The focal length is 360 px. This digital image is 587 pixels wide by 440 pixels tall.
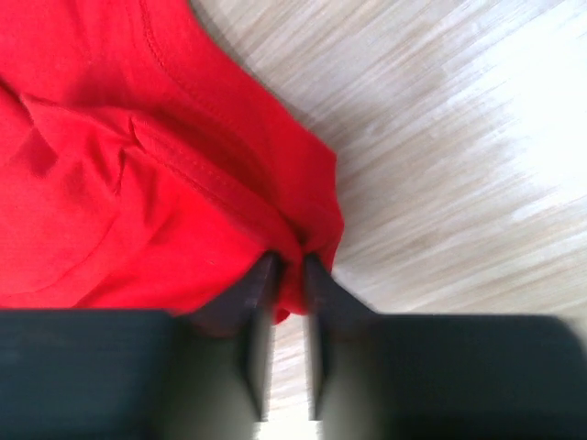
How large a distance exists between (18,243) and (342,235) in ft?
0.589

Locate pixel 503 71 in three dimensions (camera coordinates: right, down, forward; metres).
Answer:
(0.064, -0.046, 0.110)

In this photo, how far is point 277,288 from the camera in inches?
5.55

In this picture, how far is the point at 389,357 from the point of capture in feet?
0.120

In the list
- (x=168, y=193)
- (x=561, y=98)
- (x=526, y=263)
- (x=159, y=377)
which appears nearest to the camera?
(x=159, y=377)

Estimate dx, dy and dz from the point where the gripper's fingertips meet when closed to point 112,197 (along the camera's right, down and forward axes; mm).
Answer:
(-83, -28, 19)

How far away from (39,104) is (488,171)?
190 millimetres

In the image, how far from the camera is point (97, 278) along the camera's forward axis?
19.2 cm

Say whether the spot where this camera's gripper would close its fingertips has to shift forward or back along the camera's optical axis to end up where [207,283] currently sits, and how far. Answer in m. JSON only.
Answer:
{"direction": "forward", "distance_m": 0.027}

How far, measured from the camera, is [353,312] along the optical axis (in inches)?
3.37

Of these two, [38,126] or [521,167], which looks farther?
[38,126]

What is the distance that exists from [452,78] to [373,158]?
0.036 meters

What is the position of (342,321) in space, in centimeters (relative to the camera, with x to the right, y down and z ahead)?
(1.1, 2.2, 7.9)

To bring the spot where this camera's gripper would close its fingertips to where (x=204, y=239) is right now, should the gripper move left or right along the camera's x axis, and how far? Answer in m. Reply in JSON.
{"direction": "left", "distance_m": 0.039}

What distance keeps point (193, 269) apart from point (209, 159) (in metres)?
0.058

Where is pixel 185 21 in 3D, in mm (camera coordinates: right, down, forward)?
(-40, -73, 131)

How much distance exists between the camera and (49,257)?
195mm

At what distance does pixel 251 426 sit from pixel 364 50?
11.7cm

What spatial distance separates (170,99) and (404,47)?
9.1 centimetres

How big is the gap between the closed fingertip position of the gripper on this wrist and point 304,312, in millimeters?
24

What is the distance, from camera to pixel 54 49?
152mm

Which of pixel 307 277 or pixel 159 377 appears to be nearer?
pixel 159 377

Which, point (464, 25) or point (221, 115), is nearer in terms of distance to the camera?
point (464, 25)

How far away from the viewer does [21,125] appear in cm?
17.2

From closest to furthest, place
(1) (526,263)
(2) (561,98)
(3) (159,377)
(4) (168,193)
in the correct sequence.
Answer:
(3) (159,377) → (2) (561,98) → (1) (526,263) → (4) (168,193)

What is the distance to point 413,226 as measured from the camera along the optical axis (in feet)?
0.446

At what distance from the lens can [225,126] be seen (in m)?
0.143
